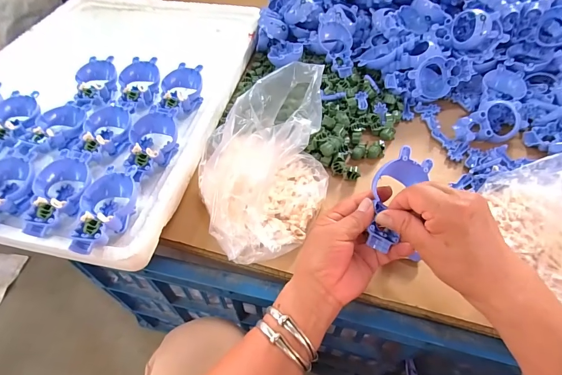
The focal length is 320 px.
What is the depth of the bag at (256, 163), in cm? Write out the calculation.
Edge pixels: (263, 76), (269, 260)
Real size ≈ 20.7 cm
Size in pixels = √((269 − 263)² + (260 − 76)²) = 184 px
Depth = focal length × real size / size in pixels = 320 × 20.7 / 184 = 36.0 cm
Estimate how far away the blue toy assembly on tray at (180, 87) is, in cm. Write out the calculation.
Edge pixels: (181, 63), (181, 118)
Real size ≈ 8.2 cm
Size in pixels = 118 − 63 = 55 px
Depth = focal length × real size / size in pixels = 320 × 8.2 / 55 = 47.7 cm
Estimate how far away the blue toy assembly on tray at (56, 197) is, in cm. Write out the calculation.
Edge pixels: (73, 158), (36, 236)
Real size ≈ 9.8 cm
Size in pixels = √((73 − 36)² + (236 − 158)²) = 86 px
Depth = focal length × real size / size in pixels = 320 × 9.8 / 86 = 36.5 cm
